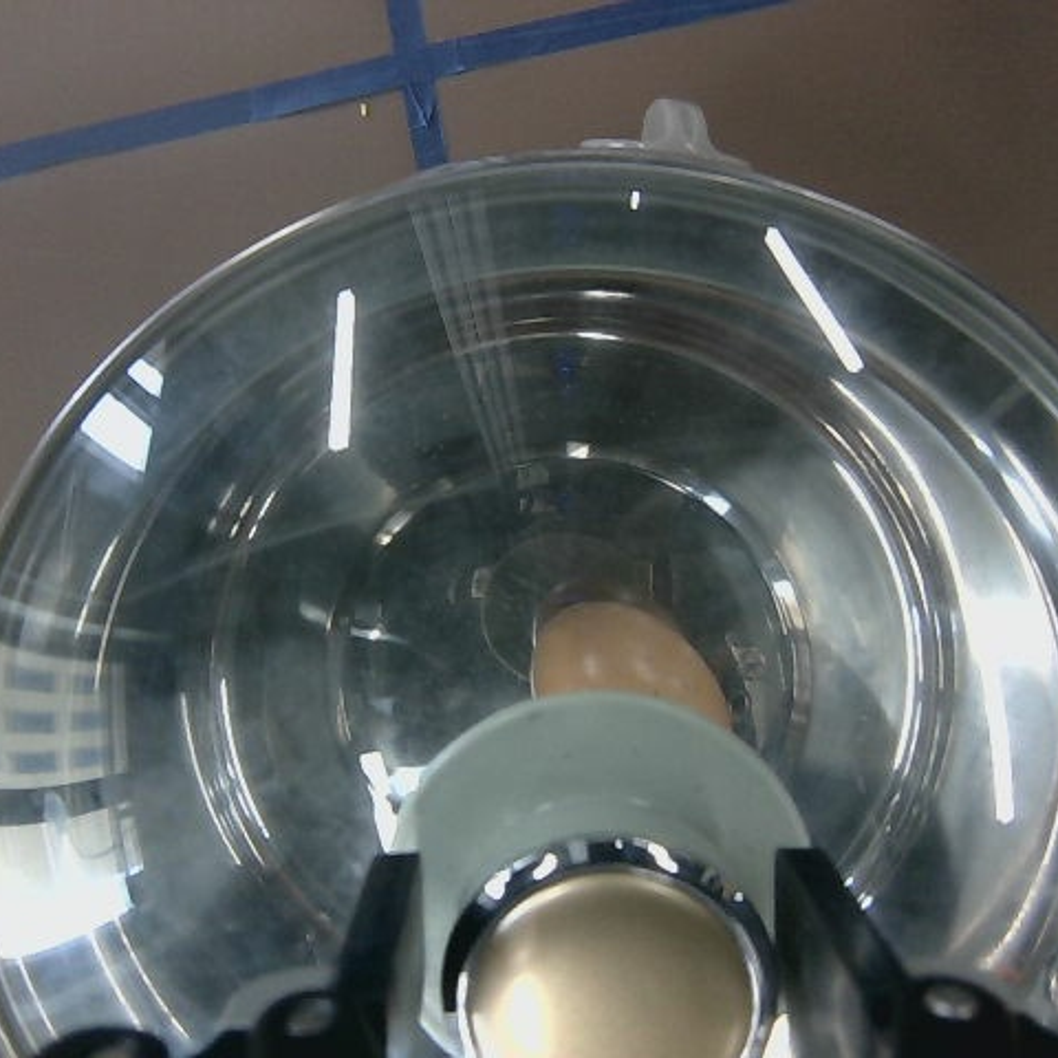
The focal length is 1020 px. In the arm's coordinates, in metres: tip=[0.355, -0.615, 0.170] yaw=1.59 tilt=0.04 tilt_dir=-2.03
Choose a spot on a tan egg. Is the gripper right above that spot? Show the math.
Tan egg: at (594, 644)
Spot straight below the gripper: (595, 905)
Offset right in the image ≈ 0.003 m
Offset up in the image ≈ 0.020 m
Image right, in the arm's axes = (cos(yaw), sin(yaw)) = (cos(1.59), sin(1.59)) = (-0.019, 1.000)
Image up, in the arm's axes = (-sin(yaw), cos(yaw)) = (-1.000, -0.019)
Move = offset right · image right + offset up · image up = 0.003 · (-0.019, 1.000) + 0.020 · (-1.000, -0.019) = (-0.020, 0.003) m
New position = tip + move = (0.355, -0.615) + (-0.020, 0.003) = (0.335, -0.612) m
Distance to move = √((-0.020)² + 0.003²) = 0.02022 m
Lined up (within 0.02 m)? 0.02022 ≥ 0.02, so no
